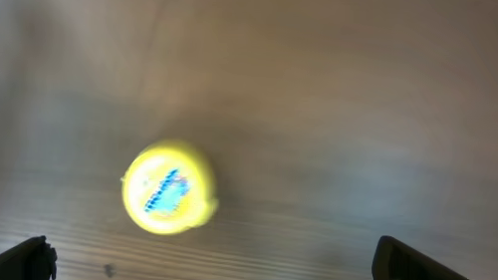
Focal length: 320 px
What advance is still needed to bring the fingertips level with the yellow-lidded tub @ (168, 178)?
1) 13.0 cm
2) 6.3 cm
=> 1) 13.0 cm
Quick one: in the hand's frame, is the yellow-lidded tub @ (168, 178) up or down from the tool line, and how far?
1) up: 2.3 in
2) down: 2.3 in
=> 2) down: 2.3 in
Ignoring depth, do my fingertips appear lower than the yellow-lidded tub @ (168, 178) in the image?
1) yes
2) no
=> 1) yes
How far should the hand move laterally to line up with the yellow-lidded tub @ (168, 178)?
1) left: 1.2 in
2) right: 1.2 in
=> 1) left: 1.2 in
